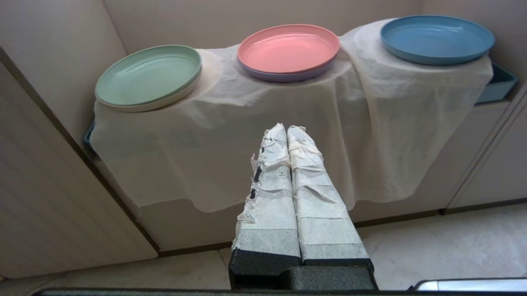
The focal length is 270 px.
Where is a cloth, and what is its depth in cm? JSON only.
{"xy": [381, 109], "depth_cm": 48.3}
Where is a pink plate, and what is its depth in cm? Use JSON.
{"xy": [290, 48], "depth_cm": 55.9}
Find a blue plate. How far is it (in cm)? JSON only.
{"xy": [436, 40], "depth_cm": 55.1}
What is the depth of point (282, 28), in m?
0.59
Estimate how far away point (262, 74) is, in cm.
46.9
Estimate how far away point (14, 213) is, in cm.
56.8
